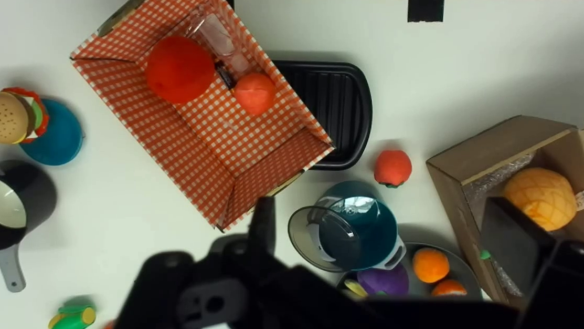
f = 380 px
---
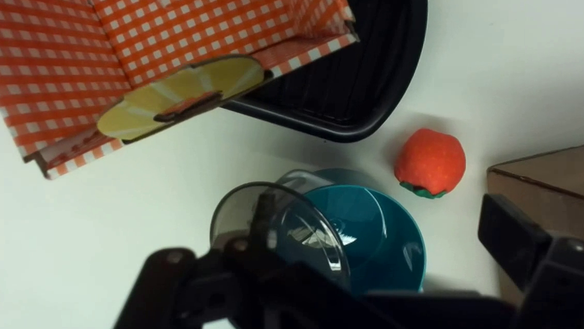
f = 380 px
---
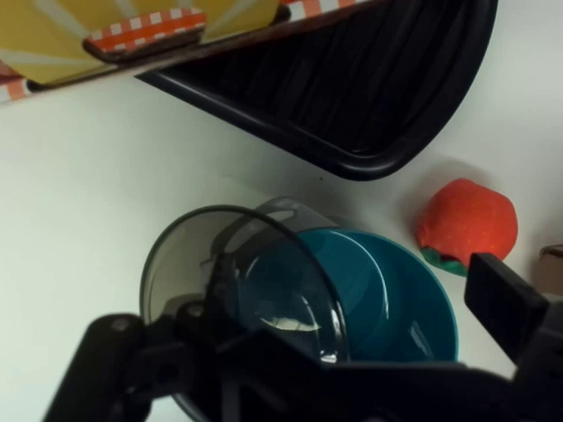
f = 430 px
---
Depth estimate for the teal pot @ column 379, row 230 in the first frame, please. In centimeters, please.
57.5 centimetres.
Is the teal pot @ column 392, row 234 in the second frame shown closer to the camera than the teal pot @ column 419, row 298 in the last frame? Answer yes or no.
No.
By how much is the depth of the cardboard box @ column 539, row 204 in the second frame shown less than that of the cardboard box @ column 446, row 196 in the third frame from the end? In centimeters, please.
30.0 centimetres.
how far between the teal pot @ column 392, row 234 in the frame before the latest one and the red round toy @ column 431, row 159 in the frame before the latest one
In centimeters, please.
7.3 centimetres.
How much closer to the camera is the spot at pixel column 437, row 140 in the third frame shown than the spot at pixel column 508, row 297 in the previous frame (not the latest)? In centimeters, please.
4.9 centimetres.
